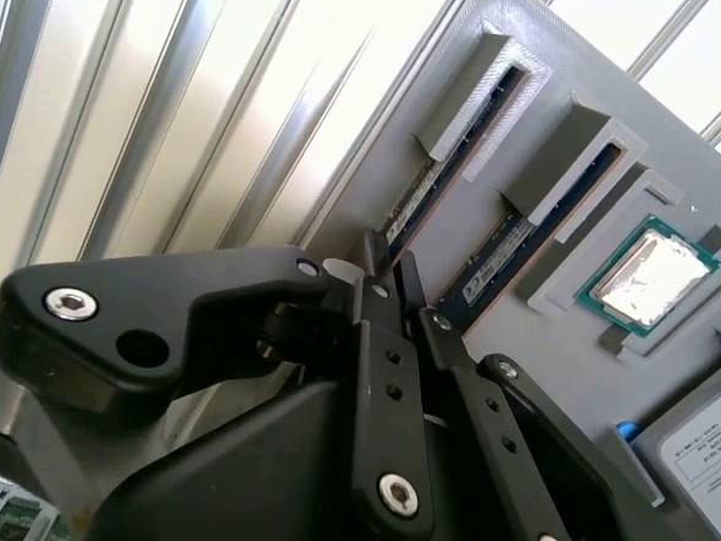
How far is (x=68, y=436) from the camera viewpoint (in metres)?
0.061

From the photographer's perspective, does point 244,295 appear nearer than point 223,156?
Yes

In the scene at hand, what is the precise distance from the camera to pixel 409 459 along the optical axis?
6.8 centimetres

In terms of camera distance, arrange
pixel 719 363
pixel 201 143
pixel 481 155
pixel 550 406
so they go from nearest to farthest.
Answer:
1. pixel 550 406
2. pixel 481 155
3. pixel 201 143
4. pixel 719 363

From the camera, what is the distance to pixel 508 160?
6.18 inches

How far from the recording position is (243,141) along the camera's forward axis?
0.505ft

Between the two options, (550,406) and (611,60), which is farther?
(611,60)

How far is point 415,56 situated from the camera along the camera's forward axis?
0.144 meters

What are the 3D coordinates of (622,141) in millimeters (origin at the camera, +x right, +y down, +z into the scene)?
(71, -35, 131)

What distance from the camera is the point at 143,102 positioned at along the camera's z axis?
0.147 metres

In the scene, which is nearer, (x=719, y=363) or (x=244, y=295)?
(x=244, y=295)

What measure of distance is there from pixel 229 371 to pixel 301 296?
2.1cm

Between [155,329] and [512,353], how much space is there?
15.6cm

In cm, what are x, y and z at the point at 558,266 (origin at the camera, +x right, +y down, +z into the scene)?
(6.7, -0.1, 16.4)

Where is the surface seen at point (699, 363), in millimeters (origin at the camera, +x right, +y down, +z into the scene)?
(143, 39, 201)

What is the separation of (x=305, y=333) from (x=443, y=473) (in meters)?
0.043

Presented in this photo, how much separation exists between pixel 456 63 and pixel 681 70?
0.073 meters

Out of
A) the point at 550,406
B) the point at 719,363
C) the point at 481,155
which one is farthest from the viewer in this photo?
the point at 719,363

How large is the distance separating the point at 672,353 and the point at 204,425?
0.199 meters

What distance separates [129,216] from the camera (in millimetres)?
164

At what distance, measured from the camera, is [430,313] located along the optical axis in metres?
0.127

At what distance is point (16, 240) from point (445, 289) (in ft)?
0.501

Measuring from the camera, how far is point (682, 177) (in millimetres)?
161
